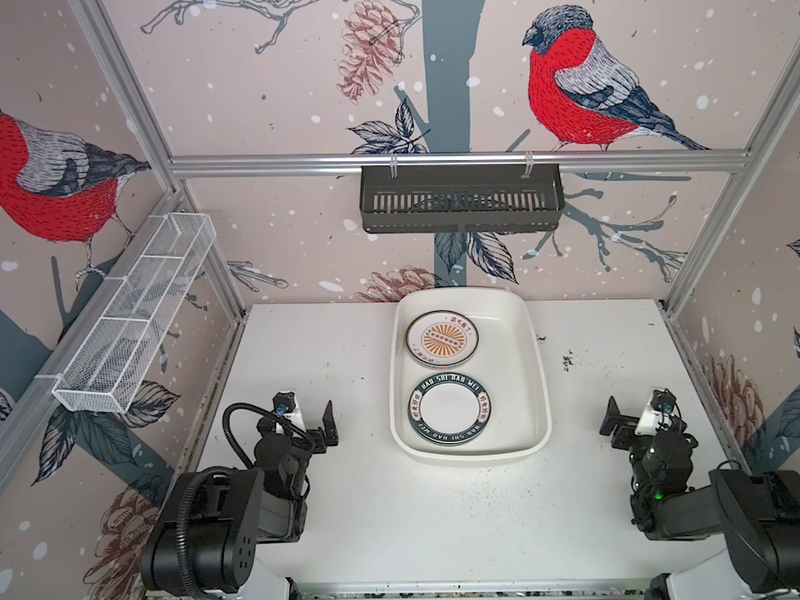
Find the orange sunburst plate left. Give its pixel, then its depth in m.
(437, 340), 1.133 m
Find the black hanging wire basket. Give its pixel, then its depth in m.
(393, 199), 0.956 m
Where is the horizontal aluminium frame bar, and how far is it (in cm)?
(456, 163), 92.7 cm
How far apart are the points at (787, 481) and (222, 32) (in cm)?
106.9
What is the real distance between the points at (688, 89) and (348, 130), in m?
0.654
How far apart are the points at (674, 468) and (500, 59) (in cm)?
76.5
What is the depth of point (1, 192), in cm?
61.3
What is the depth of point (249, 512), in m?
0.496
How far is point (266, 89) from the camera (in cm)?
86.3
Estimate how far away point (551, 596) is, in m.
0.812
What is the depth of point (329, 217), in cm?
107.1
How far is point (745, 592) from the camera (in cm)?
50.2
